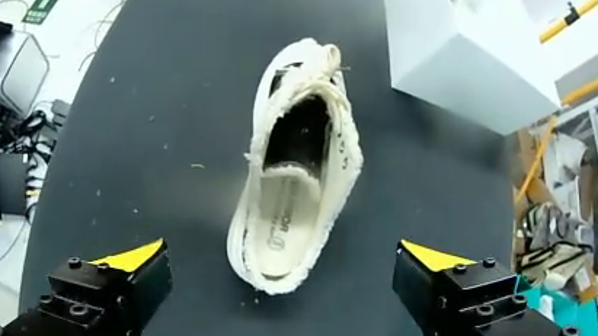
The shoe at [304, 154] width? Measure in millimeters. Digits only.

88

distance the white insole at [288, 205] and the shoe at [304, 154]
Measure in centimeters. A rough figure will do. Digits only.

6

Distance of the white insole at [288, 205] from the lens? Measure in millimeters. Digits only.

294

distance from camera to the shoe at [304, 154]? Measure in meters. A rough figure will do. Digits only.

0.27

